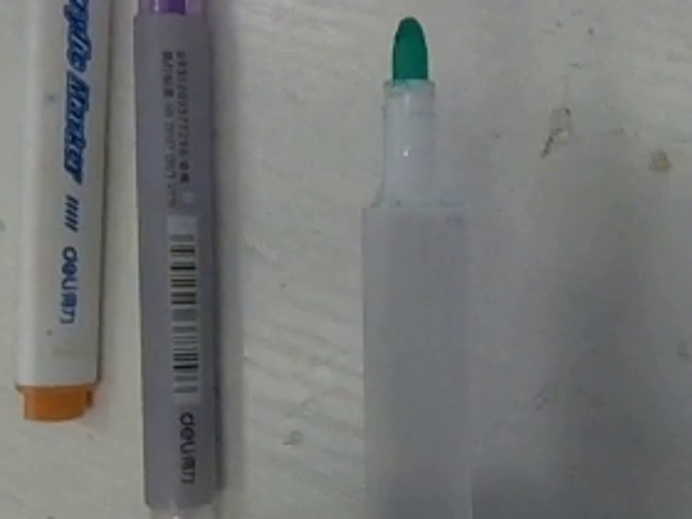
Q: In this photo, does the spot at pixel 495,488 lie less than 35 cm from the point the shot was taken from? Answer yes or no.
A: yes
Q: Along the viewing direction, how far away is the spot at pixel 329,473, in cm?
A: 15.4 cm
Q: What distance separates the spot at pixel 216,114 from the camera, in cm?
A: 15.7 cm
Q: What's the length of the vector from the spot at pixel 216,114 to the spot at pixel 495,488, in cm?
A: 7.2 cm
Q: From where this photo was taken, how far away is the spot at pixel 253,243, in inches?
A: 6.2 in
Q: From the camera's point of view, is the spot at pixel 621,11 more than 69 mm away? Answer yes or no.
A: yes
